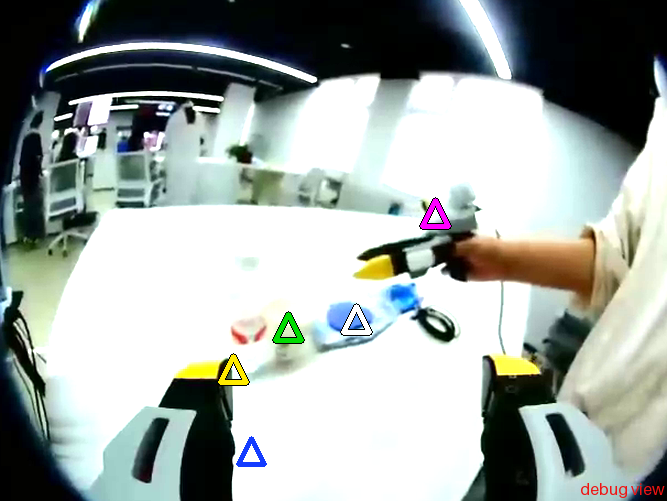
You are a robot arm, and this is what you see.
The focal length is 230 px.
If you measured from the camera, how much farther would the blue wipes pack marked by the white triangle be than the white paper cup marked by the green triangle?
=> 15.4 cm
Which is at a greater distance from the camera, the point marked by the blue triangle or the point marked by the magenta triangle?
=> the point marked by the magenta triangle
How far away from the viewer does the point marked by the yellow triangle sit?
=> 28.2 cm
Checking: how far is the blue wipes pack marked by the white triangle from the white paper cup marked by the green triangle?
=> 18.9 cm
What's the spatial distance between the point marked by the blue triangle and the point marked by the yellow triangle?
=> 12.7 cm
